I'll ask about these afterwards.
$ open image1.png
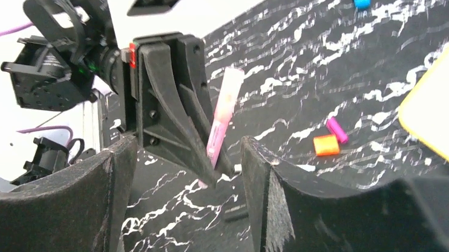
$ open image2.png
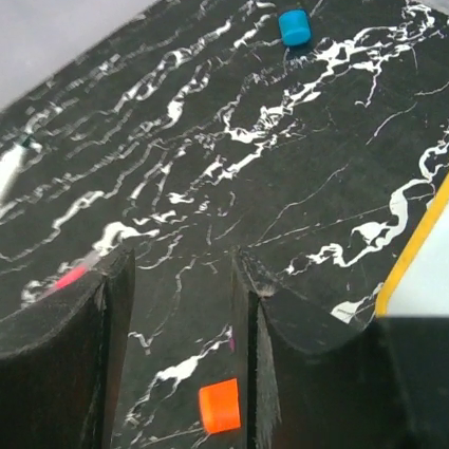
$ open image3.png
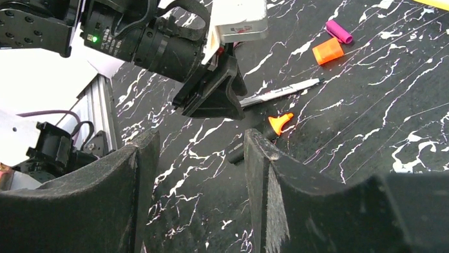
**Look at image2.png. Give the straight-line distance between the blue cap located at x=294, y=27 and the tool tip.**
Looks like 33.8 cm.

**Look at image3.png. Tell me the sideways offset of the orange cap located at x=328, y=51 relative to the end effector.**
Close to 14.6 cm to the right.

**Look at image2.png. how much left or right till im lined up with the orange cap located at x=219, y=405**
About 1.7 cm to the right.

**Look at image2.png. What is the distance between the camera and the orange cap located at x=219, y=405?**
It's 26.4 cm away.

